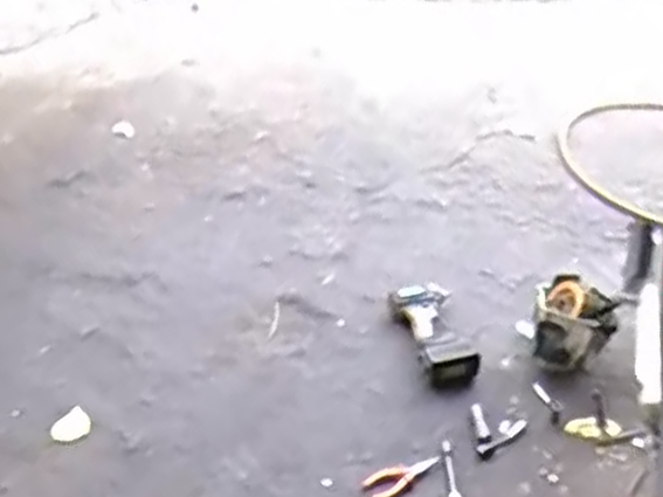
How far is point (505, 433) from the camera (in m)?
1.774
